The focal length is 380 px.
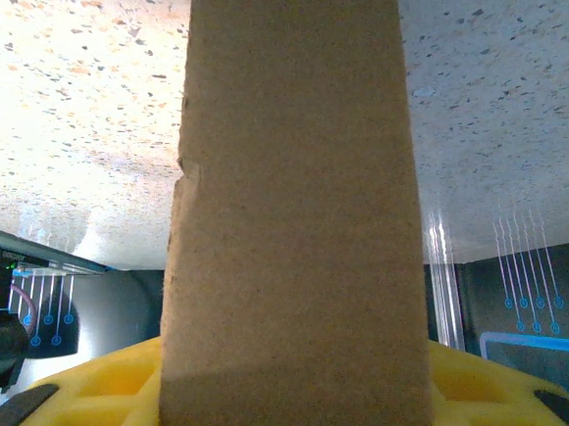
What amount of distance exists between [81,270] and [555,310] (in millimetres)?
795

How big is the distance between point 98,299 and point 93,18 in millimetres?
779

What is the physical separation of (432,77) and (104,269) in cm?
74.5

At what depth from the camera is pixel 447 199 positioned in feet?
0.95

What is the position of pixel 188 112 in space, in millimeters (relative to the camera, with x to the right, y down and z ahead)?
(-16, -17, 63)

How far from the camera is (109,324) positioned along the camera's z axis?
2.510 feet

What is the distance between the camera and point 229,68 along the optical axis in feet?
0.21

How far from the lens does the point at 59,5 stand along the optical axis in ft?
0.31

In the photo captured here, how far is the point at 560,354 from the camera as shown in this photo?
576 millimetres

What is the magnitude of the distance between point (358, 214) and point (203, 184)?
0.081 ft

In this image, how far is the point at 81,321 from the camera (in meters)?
0.76

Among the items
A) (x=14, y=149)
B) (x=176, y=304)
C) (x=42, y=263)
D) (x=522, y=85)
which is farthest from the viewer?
(x=42, y=263)

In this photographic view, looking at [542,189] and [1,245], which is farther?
[1,245]

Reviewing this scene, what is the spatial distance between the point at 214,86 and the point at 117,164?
157mm

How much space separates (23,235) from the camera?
1.231ft

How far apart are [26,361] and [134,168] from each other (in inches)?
29.16

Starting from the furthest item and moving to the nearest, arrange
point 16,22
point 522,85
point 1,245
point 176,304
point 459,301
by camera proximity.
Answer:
point 459,301, point 1,245, point 522,85, point 16,22, point 176,304

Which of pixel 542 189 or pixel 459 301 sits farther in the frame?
pixel 459 301

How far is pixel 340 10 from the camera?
0.210 feet

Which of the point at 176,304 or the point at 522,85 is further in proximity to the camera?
the point at 522,85

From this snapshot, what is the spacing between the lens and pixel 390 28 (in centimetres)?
6.3

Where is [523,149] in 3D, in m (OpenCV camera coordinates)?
(0.126, -0.034, 0.198)

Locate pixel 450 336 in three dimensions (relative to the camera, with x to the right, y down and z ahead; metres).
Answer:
(0.361, 0.268, 0.825)
